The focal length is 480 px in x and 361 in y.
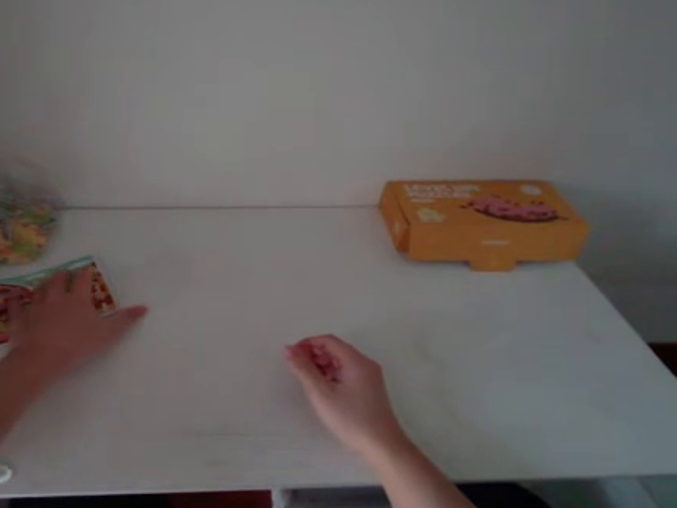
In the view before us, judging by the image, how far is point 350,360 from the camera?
0.453m

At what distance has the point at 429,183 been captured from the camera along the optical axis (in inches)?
28.21

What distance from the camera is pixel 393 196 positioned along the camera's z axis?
2.276 feet

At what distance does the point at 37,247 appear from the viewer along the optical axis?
0.550m

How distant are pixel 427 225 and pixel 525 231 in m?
0.127

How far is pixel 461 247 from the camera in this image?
0.656 metres

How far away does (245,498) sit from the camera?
1.000 meters

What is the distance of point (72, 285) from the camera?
1.574 ft

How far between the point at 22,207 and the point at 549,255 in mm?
696

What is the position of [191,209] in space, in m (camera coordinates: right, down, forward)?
(-0.234, -0.096, 0.740)

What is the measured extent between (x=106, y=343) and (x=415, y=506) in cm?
30.9

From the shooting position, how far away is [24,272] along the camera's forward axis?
53.1 cm

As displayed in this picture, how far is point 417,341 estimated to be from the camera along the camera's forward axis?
1.864 feet

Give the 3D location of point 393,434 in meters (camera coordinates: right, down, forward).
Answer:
(0.039, 0.191, 0.417)

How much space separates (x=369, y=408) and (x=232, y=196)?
49.2 centimetres

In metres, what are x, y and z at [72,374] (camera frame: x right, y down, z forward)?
(-0.239, 0.145, 0.403)
